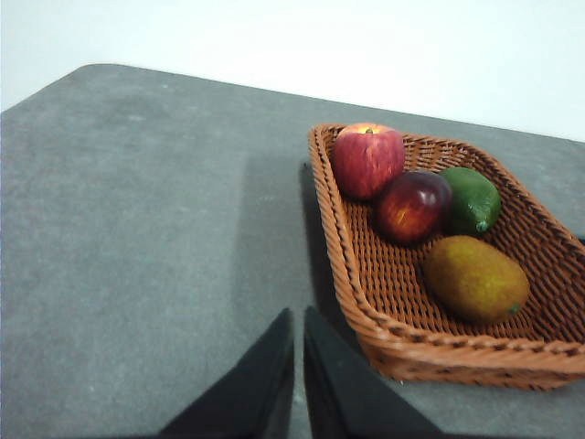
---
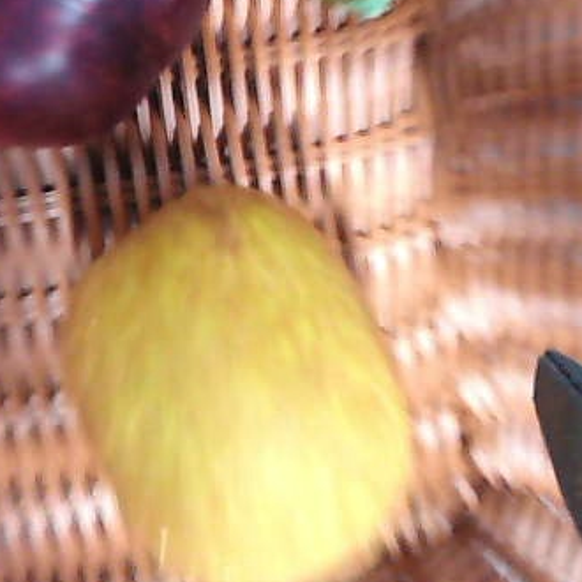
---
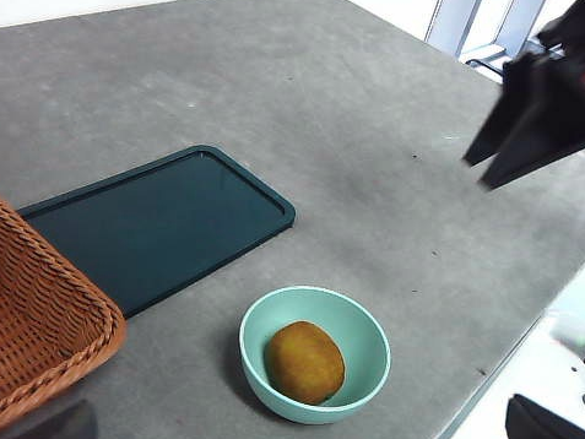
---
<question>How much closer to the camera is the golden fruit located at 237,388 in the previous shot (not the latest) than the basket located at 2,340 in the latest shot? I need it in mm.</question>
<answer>302</answer>
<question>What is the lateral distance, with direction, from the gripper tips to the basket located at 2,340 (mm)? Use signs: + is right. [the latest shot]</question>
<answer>-231</answer>
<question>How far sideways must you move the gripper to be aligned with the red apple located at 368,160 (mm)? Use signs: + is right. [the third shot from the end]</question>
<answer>60</answer>
